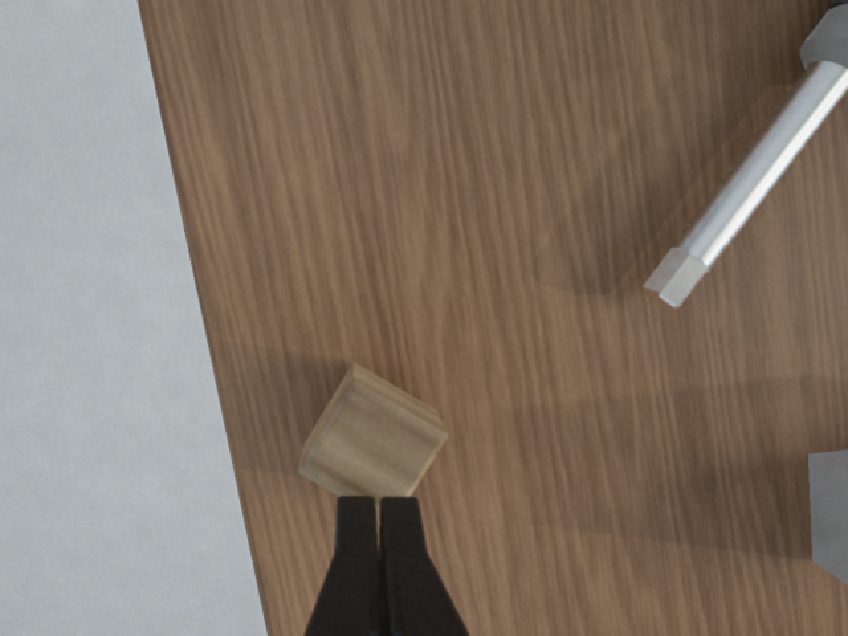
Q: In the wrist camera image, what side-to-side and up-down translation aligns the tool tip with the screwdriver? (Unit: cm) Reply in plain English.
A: Approximately 8.5 cm to the right and 8.0 cm up.
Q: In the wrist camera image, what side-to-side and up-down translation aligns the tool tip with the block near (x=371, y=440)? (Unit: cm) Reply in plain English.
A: Approximately 0.1 cm to the left and 1.3 cm up.
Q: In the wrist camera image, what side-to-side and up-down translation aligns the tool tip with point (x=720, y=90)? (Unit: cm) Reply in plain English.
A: Approximately 7.1 cm to the right and 7.7 cm up.
